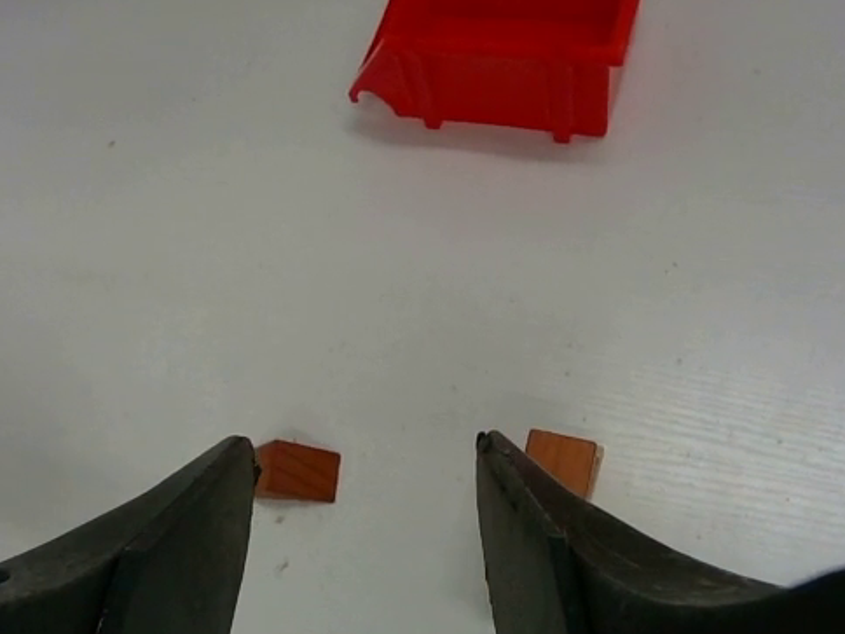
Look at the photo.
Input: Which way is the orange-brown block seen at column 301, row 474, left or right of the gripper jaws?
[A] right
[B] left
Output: [B]
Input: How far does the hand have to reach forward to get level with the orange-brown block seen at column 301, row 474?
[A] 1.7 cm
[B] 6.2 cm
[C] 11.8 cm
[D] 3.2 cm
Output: [C]
